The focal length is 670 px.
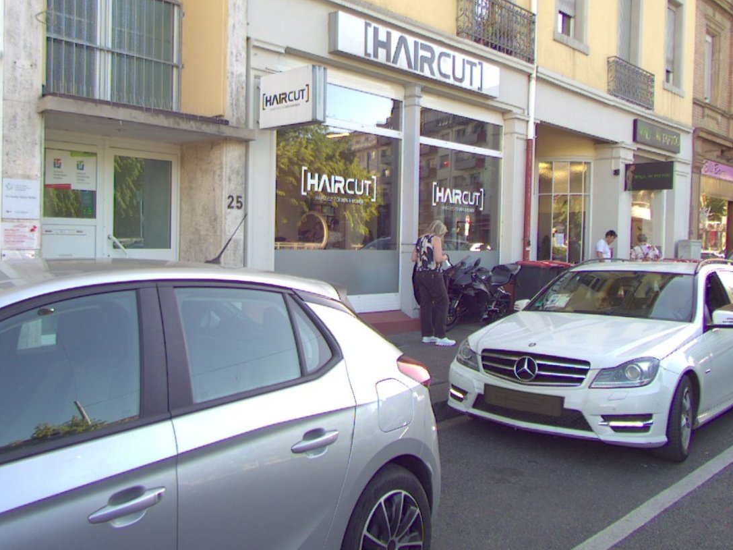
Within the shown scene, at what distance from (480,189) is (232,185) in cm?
568

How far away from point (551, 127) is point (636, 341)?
38.3ft

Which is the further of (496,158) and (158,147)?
(496,158)

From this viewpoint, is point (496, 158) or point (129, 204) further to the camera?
point (496, 158)

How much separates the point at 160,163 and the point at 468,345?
15.3ft

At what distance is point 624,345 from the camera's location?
5261 millimetres

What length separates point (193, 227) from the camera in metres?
7.90

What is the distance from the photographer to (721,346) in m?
5.88

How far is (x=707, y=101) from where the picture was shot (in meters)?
20.2

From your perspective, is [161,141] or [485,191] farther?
[485,191]

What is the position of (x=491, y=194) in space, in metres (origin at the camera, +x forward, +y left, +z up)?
(12.46, -2.19, 1.41)

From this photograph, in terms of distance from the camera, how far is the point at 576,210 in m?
18.0

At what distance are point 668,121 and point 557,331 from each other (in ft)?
47.7

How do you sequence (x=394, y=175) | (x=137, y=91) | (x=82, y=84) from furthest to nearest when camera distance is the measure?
(x=394, y=175)
(x=137, y=91)
(x=82, y=84)

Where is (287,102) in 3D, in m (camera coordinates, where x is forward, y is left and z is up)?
(7.46, 0.90, 1.88)

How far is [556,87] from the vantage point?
44.3 feet

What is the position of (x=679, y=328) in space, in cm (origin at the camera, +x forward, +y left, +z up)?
(565, -237, -39)

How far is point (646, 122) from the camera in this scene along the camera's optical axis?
1683 centimetres

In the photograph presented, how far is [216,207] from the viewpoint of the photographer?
24.9 ft

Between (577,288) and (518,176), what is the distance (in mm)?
5548

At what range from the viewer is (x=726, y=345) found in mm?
6043

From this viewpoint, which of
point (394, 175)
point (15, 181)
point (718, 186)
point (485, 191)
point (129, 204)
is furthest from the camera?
point (718, 186)

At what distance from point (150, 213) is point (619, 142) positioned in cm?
1161
